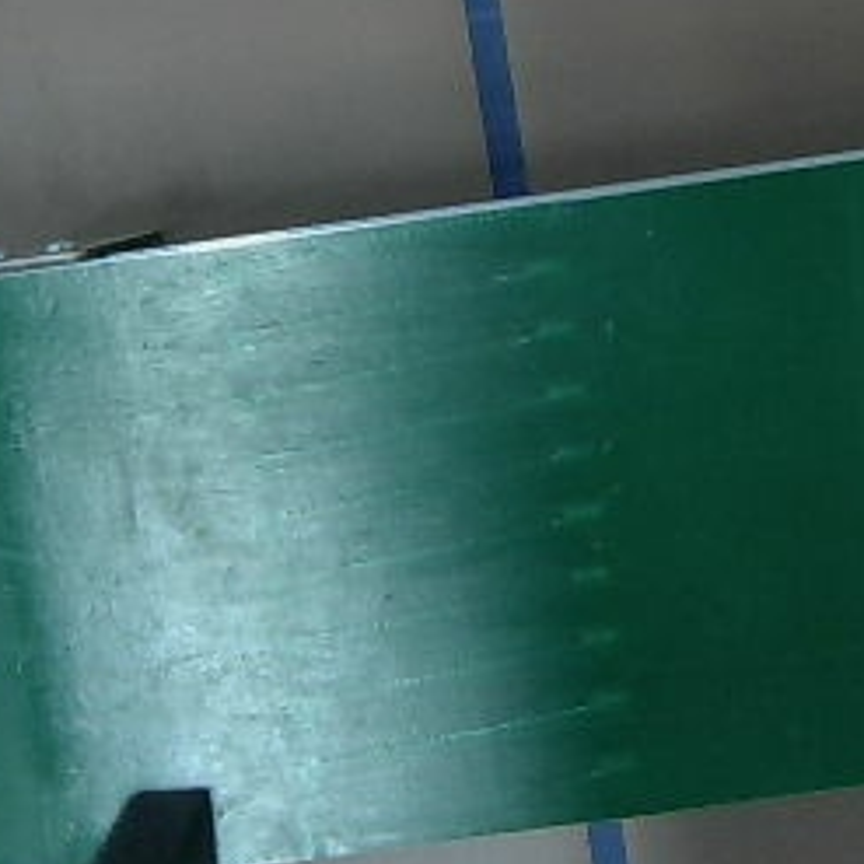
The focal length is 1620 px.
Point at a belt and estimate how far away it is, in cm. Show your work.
Position in the image: (669, 550)
Opposite edges: (652, 187), (733, 801)
Span in pixels = sqrt((733 - 652)^2 + (801 - 187)^2) = 619 px
Actual span: about 14.9 cm
Distance from the camera = focal length * actual span / span in pixels = 1620 * 14.9 / 619 = 39.0 cm
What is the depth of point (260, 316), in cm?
38.7
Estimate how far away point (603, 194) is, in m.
0.385
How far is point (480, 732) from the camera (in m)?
0.391
